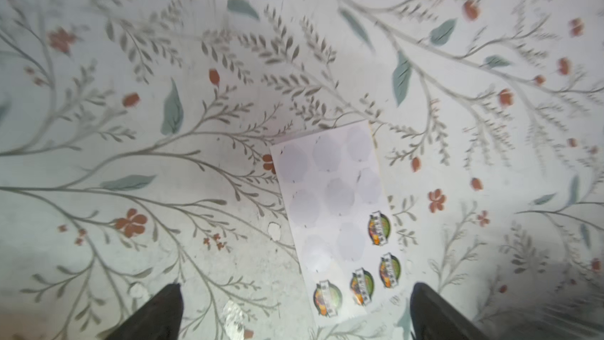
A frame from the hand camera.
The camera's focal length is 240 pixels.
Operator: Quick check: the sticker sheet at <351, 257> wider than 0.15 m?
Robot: No.
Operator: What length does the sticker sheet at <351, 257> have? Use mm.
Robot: 119 mm.
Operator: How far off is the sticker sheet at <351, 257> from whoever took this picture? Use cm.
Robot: 16.1 cm.
